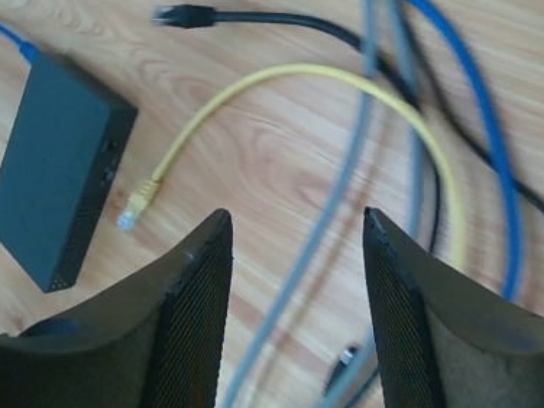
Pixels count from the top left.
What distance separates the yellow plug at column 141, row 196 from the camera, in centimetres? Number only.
40.5
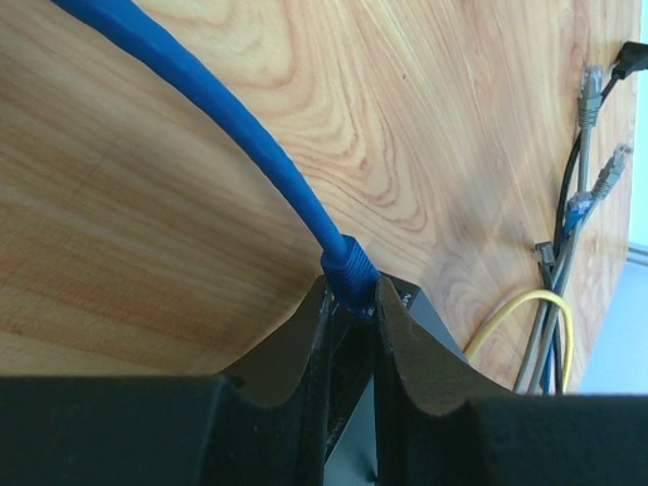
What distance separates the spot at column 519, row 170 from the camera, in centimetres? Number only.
27.4
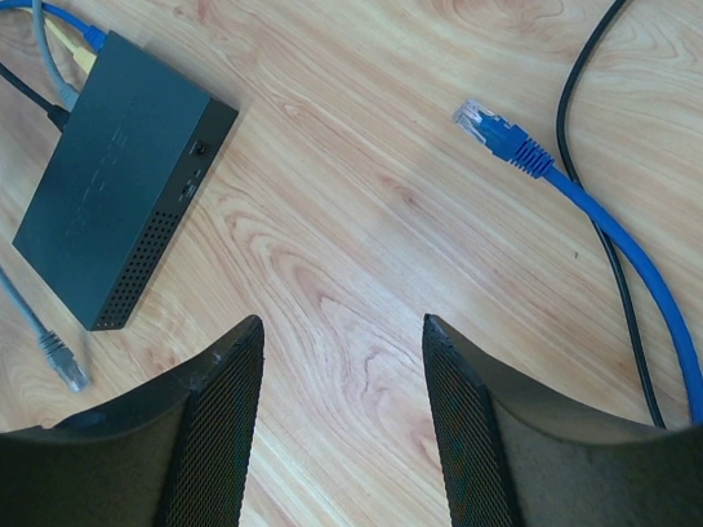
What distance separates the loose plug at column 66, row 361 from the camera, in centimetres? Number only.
32.4
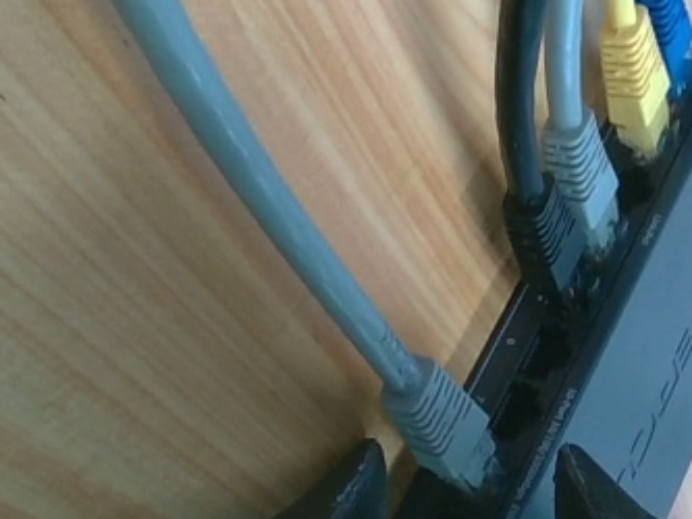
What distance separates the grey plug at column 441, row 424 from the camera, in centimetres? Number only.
13.6
